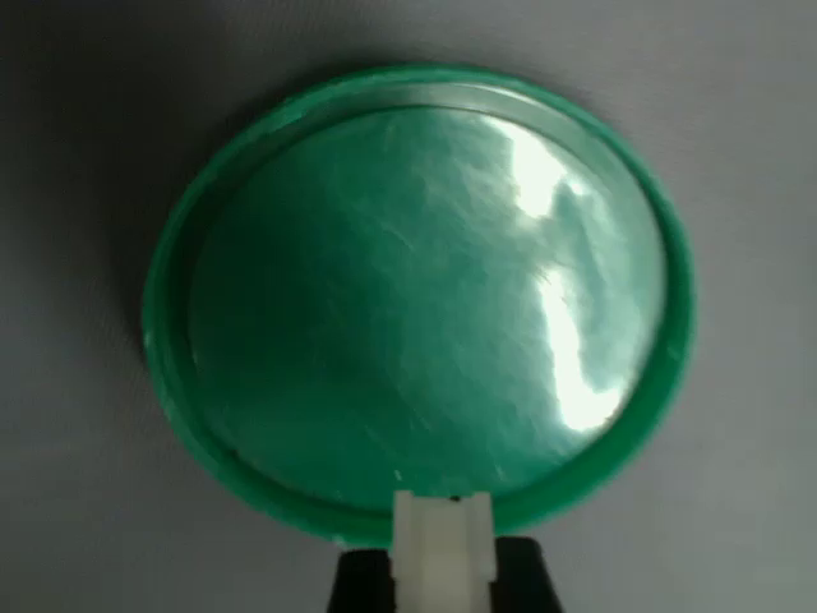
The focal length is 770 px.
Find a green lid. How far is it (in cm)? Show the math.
Location: (421, 294)
Edges: (145, 334), (690, 274)
Size in the image = sqrt((690 - 145)^2 + (334 - 274)^2) = 548 px
Actual size ≈ 9.0 cm
Distance from the camera = focal length * actual size / size in the image = 770 * 9.0 / 548 = 12.6 cm
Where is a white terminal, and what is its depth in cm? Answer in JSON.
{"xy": [441, 553], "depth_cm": 9.0}
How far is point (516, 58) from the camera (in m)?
0.115
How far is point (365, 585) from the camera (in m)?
0.099
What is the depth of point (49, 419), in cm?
13.9
